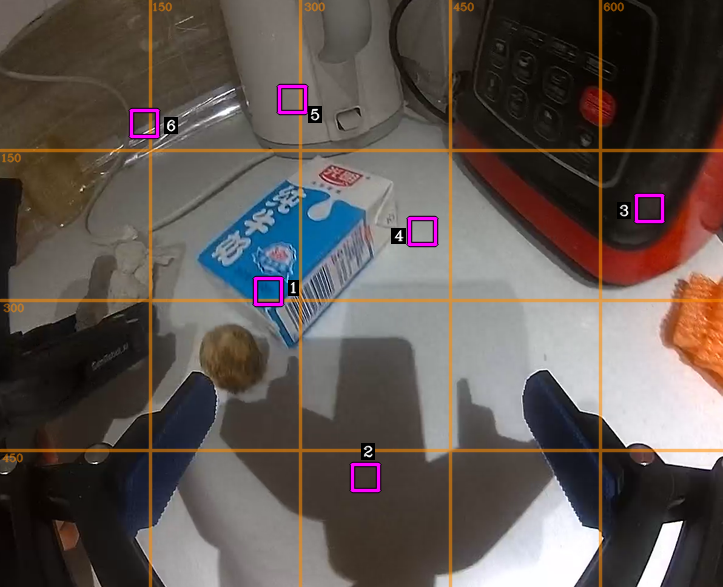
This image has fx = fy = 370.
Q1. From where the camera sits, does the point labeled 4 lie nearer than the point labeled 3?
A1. nope

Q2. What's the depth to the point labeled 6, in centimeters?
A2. 35.5

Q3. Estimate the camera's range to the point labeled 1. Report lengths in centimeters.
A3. 17.2

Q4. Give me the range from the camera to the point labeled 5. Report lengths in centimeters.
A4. 25.8

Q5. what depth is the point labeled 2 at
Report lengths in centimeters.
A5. 15.7

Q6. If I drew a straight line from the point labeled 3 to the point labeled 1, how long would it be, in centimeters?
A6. 19.0

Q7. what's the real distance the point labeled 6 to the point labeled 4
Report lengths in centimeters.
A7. 35.7

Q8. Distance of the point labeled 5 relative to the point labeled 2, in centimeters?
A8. 26.1

